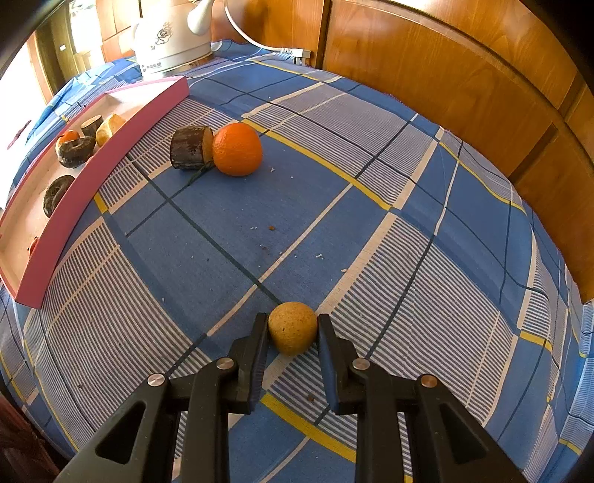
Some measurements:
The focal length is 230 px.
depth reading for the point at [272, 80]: 9.8in
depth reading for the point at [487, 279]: 5.8in
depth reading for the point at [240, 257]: 5.5in
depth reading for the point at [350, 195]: 6.6in
